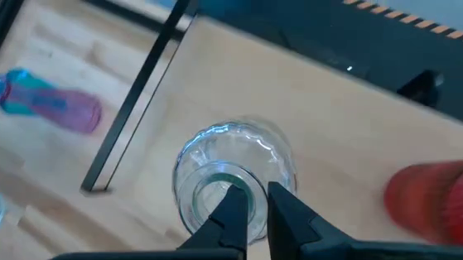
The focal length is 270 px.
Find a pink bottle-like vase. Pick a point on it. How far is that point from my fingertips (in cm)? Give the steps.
Where the fingertips would meet: pixel (255, 195), depth ≈ 10.9 cm
Pink bottle-like vase: pixel (69, 107), depth ≈ 40.1 cm
Ahead = object depth - fingertip depth = 40.1 - 10.9 = 29.2 cm
Right of the fingertips ≈ -25.2 cm
Down from the fingertips ≈ -8.2 cm
Distance = √(ahead² + right² + down²) = √(29.2² + (-25.2)² + (-8.2)²) = 39.4 cm
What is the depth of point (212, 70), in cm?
25.8
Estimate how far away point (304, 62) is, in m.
0.24
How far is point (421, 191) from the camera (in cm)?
16.0
